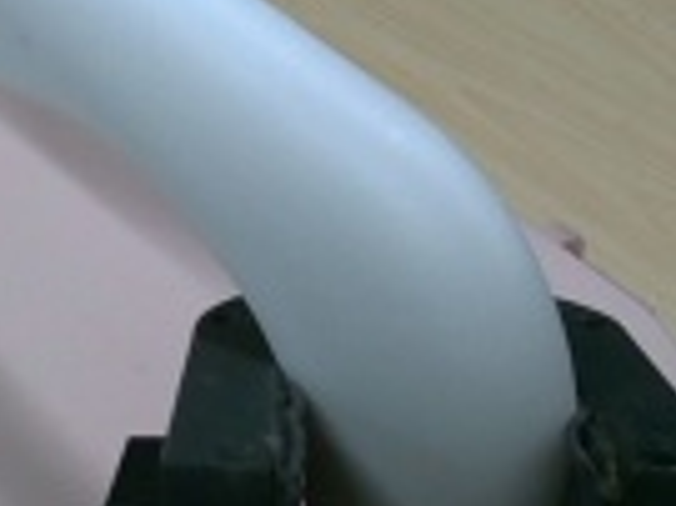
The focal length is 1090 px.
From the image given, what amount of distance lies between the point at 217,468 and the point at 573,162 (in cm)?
30.9

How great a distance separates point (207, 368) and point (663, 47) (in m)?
0.35

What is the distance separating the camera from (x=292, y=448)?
85 mm

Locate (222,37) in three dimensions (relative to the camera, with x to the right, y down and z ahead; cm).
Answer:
(-0.9, -1.7, 8.9)

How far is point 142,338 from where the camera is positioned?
186mm

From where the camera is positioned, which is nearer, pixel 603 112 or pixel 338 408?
pixel 338 408

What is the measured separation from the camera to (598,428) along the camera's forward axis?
0.08 metres

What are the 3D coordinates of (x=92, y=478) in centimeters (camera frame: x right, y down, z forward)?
(-3.9, 3.6, 17.1)

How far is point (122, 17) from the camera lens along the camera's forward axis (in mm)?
92

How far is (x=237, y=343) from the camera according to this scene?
0.314 feet

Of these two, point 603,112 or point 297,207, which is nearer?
point 297,207

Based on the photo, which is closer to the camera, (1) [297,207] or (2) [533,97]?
(1) [297,207]

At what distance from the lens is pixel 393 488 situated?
0.292 ft

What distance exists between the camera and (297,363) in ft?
0.29

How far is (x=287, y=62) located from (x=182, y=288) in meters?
0.11

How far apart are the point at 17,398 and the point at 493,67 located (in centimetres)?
25.9

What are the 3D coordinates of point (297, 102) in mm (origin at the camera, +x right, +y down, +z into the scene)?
(-3, -12, 86)

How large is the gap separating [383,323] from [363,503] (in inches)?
0.69

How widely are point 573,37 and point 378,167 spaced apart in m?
0.34

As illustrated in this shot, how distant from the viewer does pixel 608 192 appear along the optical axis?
0.36 m

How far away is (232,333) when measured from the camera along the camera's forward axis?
98 millimetres
